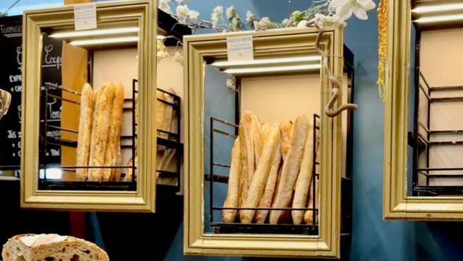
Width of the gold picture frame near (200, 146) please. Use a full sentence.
The real-world width of the gold picture frame near (200, 146) is close to 0.54 m.
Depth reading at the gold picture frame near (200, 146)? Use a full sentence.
Along the camera's viewing axis, the gold picture frame near (200, 146) is 3.22 m out.
